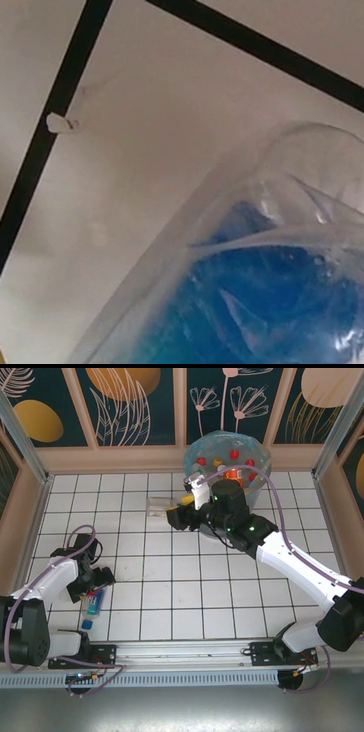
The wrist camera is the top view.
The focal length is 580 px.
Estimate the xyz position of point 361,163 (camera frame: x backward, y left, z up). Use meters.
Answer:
(-0.103, -0.033, 0.003)

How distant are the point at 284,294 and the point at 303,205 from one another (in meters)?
0.026

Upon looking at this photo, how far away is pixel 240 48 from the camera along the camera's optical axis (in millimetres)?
98

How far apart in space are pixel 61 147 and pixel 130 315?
3.7 cm

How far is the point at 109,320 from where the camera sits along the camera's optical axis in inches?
4.88

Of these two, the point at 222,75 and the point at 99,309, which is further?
the point at 99,309

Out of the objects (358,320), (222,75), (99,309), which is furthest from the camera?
(99,309)

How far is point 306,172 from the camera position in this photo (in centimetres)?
10.5

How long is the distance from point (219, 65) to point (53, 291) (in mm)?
58

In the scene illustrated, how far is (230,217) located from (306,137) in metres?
0.020

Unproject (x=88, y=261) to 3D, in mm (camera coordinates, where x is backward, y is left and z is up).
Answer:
(-119, 18, -16)

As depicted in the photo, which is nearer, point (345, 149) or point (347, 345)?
point (347, 345)

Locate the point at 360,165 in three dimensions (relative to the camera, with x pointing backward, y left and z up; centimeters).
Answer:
(-10.3, -3.3, 0.3)

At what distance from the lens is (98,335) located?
0.412 ft

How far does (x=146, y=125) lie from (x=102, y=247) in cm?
2.7

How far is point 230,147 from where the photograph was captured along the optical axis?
105mm

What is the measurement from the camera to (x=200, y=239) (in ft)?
0.355

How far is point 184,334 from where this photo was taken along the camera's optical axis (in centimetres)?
8.5

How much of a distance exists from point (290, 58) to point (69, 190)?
0.158ft

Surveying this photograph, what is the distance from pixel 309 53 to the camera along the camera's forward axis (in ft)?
0.317

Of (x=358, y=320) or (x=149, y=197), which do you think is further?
(x=149, y=197)

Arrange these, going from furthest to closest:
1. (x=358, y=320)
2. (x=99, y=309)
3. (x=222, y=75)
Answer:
(x=99, y=309) → (x=222, y=75) → (x=358, y=320)

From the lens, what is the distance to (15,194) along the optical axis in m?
0.115
